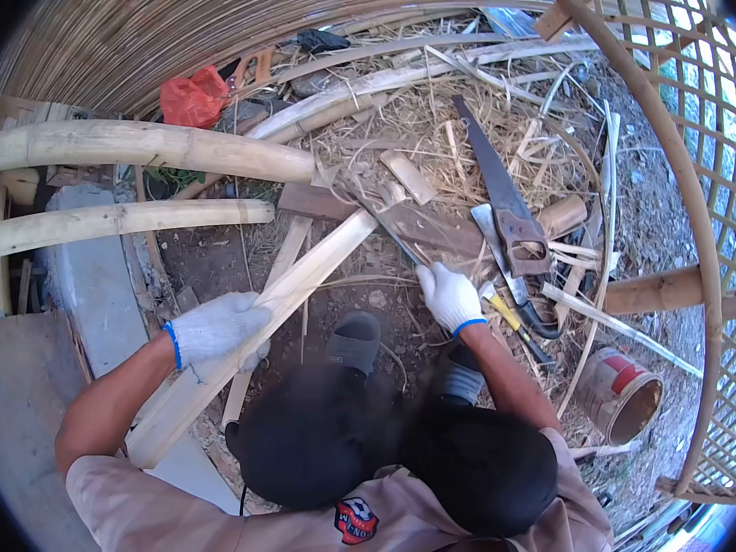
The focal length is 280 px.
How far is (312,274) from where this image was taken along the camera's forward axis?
0.419m

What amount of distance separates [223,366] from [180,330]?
0.240ft

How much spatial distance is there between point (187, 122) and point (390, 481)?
2.614 ft

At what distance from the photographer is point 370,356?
576 millimetres

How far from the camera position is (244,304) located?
1.069 feet

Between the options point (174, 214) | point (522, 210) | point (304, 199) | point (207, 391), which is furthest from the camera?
point (304, 199)

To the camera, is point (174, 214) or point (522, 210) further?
point (522, 210)

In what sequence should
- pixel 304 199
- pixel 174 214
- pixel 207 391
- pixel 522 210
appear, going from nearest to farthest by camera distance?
pixel 207 391 < pixel 174 214 < pixel 522 210 < pixel 304 199

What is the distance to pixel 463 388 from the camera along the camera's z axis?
51.7 centimetres

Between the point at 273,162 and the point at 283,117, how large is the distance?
13.1 cm

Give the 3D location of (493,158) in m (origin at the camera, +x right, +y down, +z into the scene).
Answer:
(0.251, -0.237, 0.494)

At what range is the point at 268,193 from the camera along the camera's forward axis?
592 millimetres

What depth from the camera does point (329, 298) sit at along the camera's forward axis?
61.4 cm

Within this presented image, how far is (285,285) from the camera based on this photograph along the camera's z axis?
0.388 m

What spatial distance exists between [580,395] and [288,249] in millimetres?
761

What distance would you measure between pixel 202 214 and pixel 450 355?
0.553 metres

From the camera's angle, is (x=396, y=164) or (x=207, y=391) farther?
(x=396, y=164)

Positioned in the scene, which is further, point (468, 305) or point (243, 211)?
point (243, 211)

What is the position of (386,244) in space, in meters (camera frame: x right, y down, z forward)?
(0.038, -0.065, 0.579)

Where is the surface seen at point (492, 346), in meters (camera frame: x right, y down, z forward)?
(0.195, 0.111, 0.403)

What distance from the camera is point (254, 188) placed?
0.604 m

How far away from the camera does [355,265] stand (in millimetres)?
584

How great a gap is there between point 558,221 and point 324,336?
55.3 centimetres
